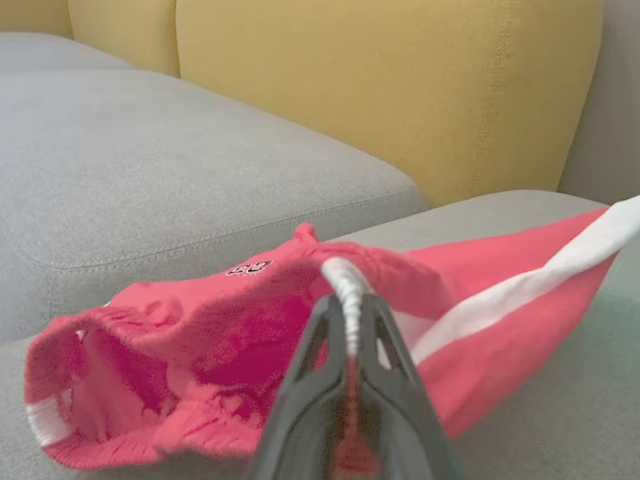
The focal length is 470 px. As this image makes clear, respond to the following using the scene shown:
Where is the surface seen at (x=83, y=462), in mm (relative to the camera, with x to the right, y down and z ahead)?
(-93, 88, 183)

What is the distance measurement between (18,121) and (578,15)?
90.3 centimetres

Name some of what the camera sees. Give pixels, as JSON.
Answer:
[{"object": "garment", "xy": [195, 356]}]

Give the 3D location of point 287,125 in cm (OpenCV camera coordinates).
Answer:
(-5.7, -21.0, 88.4)

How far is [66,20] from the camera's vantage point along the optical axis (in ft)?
7.443

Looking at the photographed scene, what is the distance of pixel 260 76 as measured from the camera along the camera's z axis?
1120 mm

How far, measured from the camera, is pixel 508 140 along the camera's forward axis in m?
0.718

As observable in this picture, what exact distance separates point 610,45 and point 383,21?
39.8cm

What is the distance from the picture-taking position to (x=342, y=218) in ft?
2.035

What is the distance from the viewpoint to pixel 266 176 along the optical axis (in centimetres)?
62.1

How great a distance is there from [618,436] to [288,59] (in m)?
0.955

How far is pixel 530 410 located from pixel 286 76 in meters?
0.932

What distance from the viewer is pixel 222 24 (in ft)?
4.023

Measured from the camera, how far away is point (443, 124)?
28.74 inches

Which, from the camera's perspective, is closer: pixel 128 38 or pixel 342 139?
pixel 342 139

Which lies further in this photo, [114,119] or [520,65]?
[114,119]

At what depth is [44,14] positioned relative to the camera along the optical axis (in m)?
2.219

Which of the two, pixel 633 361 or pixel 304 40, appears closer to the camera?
pixel 633 361
